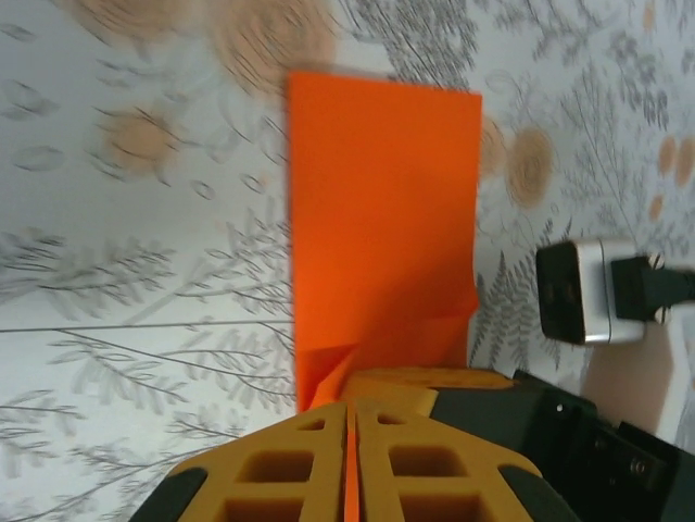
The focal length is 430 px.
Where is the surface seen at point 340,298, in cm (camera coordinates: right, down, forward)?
(-0.1, 1.4, 16.2)

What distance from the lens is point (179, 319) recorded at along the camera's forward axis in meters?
0.129

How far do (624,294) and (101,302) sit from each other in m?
0.170

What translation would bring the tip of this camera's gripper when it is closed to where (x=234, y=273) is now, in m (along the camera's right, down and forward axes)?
(-0.037, -0.031, 0.043)

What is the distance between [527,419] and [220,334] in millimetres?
105

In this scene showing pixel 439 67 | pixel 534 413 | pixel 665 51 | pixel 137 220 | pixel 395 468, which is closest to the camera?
pixel 395 468

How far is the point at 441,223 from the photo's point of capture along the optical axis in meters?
0.185

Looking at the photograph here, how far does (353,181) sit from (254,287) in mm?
52

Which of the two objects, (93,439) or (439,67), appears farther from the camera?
(439,67)

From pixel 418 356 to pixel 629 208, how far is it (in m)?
0.208

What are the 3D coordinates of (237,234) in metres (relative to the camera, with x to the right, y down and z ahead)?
(-0.033, -0.008, 0.134)

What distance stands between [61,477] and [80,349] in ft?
0.124

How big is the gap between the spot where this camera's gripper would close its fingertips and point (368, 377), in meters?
0.071

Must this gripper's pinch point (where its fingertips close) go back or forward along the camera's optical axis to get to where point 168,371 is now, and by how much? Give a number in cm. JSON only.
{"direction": "forward", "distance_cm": 3.7}

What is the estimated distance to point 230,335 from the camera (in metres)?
0.140

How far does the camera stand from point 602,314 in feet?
0.505

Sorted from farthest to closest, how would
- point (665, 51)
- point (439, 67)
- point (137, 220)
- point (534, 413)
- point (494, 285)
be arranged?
1. point (665, 51)
2. point (494, 285)
3. point (439, 67)
4. point (534, 413)
5. point (137, 220)

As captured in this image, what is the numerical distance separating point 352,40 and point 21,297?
12.4 cm

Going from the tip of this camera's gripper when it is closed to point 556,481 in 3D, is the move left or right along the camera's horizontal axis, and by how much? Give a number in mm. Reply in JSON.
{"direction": "right", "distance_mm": 70}

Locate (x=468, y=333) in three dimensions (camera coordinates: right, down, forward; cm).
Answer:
(6.3, 3.6, 21.4)

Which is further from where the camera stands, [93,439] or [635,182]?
[635,182]

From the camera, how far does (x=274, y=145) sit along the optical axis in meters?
0.135

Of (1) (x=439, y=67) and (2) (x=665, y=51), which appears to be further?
(2) (x=665, y=51)

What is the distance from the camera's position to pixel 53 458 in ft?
0.383

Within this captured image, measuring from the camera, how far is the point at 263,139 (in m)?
0.133

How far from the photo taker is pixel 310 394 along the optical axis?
162 mm

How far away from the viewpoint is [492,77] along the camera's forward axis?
0.188 m
